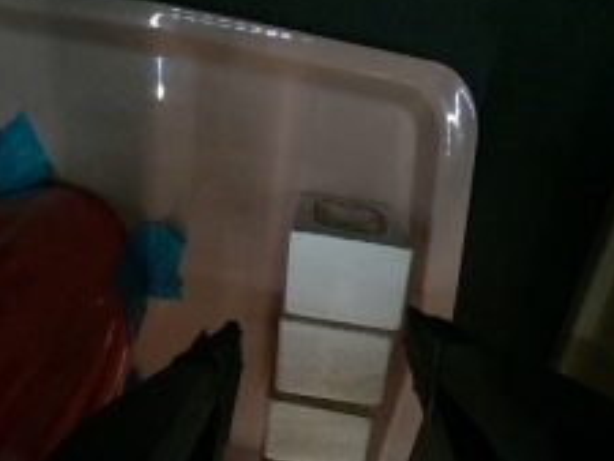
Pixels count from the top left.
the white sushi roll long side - 35 mm
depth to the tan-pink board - 153 mm
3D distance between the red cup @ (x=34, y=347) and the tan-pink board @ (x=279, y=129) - 92 mm
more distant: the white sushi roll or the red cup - The white sushi roll
